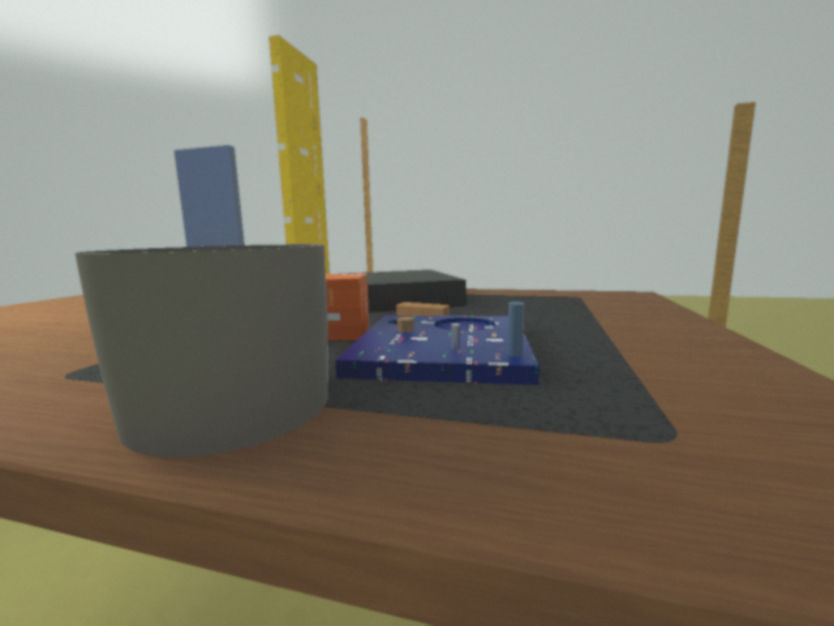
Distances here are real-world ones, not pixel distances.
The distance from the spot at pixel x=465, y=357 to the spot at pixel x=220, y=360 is 5.7 in.
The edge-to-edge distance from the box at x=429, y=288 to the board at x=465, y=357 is 3.2 in.
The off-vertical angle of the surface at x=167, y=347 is 2°.
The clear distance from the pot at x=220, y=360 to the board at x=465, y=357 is 0.5 in.
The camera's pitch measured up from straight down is 79°.
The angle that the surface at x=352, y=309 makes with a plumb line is 0°.
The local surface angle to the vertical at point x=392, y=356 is 88°.
